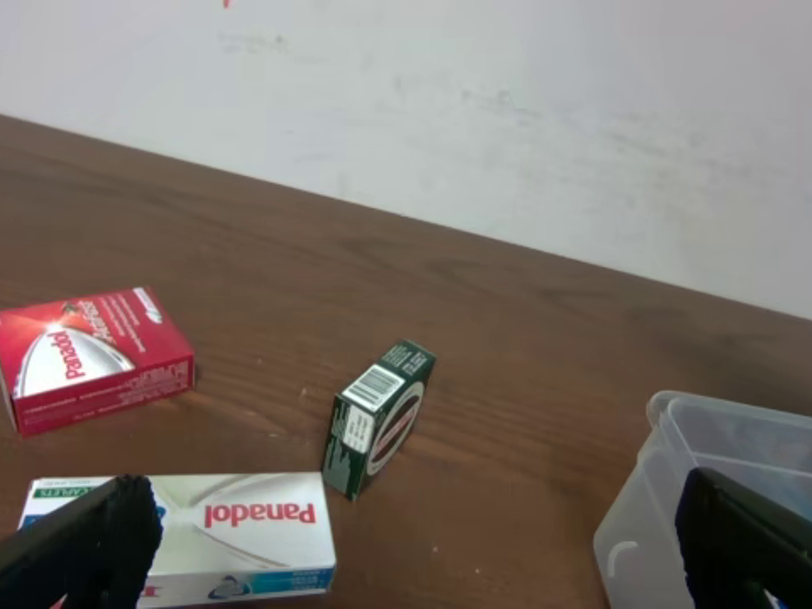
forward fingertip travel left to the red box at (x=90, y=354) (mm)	177
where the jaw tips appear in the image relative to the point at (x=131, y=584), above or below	above
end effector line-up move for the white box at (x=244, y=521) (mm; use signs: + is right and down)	(-68, +114)
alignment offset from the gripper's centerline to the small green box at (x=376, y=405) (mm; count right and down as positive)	(-13, +85)
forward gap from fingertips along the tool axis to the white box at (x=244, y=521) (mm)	99
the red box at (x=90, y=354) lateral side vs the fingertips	left
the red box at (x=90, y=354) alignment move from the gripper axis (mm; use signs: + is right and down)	(-166, +78)
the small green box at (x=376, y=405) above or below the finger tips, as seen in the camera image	above
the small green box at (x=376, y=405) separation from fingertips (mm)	166
